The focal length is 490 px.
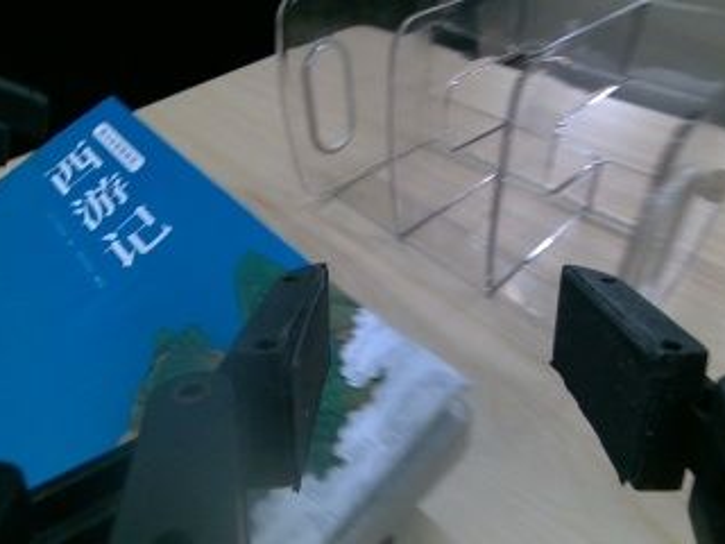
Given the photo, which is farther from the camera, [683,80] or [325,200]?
[325,200]

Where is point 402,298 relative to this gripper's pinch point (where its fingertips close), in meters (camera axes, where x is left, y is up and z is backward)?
(-0.008, -0.010, -0.200)

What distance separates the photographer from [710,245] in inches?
12.25

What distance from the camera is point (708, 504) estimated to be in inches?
2.47

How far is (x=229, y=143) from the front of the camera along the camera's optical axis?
47.6cm

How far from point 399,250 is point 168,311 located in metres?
0.188

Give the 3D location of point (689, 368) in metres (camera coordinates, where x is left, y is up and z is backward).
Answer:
(-0.047, -0.014, -0.066)

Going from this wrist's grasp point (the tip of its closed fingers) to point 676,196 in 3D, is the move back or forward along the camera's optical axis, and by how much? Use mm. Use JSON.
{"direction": "forward", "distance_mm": 76}

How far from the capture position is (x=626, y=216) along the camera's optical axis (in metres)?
0.342

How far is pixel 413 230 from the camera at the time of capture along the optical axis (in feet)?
1.169

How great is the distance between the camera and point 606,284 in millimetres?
87

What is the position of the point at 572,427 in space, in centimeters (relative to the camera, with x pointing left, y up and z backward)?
(-10.5, -7.7, -23.7)

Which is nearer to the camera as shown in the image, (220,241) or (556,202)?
(220,241)

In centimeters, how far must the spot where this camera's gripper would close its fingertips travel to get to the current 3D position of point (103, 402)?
12.7

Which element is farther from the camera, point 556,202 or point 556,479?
point 556,202

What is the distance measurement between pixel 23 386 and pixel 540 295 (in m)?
0.259

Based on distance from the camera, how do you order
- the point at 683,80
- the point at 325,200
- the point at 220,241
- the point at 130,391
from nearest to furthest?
the point at 130,391 → the point at 220,241 → the point at 683,80 → the point at 325,200

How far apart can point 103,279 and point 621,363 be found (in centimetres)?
19.1

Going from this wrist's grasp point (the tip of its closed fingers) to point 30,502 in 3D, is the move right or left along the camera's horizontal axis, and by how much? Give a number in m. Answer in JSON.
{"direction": "left", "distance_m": 0.056}

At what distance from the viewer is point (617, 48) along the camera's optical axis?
0.898 ft

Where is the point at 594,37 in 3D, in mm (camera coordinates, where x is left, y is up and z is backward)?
(-127, 129, -259)

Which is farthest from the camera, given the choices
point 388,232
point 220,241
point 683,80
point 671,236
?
point 388,232

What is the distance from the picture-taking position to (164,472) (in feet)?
0.178

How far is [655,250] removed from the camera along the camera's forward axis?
0.199 meters

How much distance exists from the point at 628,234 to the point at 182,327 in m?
0.293

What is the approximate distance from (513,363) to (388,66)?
0.657 feet

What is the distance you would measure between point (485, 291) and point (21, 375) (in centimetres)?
23.6
